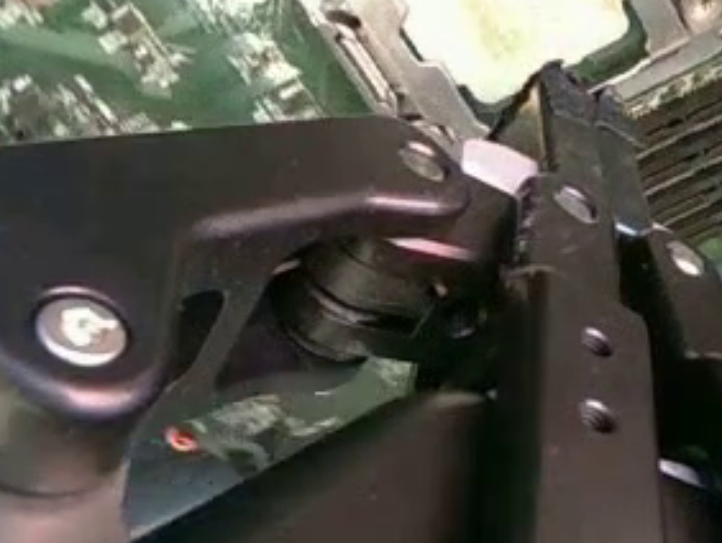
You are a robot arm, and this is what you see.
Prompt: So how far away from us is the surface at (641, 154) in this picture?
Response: About 23.1 cm

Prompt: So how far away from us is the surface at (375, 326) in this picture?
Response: About 11.0 cm

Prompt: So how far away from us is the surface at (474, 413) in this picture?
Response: About 8.6 cm

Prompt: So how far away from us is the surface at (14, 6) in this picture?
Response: About 23.3 cm

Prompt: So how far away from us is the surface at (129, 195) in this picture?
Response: About 8.7 cm

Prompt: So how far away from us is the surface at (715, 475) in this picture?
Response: About 9.1 cm

